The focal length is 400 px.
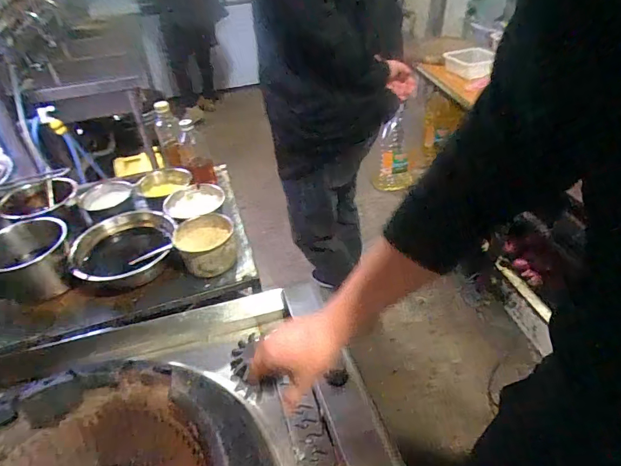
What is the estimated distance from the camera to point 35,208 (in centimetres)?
86.7

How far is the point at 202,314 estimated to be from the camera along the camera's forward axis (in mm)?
757

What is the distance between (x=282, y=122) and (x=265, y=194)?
155.5 centimetres

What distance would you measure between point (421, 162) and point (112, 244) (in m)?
1.819

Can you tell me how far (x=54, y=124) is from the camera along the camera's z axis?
1.591 meters

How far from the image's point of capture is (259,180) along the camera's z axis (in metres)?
2.580

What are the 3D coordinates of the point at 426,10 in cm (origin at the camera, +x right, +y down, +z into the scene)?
(70.1, -134.9, 242.7)

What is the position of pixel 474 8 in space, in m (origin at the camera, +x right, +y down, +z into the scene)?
(0.971, -1.332, 2.373)

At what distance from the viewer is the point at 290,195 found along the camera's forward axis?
1245 millimetres

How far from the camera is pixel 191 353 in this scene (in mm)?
739

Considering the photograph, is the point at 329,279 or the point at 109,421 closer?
the point at 109,421

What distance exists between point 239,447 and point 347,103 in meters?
0.840

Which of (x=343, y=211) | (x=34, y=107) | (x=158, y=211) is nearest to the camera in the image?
(x=158, y=211)

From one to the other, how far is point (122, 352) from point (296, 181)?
0.692 metres

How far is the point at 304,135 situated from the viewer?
1.104m

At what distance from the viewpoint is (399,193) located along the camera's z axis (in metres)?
2.229

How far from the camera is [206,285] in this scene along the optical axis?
2.586 feet

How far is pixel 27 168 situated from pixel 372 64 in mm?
1490

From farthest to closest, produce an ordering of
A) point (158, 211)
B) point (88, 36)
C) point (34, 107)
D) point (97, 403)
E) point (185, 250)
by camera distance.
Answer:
point (88, 36)
point (34, 107)
point (158, 211)
point (185, 250)
point (97, 403)

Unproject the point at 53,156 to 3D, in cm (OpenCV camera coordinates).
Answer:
(-109.7, -32.6, 169.6)

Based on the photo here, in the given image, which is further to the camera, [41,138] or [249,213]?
[249,213]

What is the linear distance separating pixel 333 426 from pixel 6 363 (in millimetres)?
566

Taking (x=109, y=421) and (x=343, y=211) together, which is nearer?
(x=109, y=421)
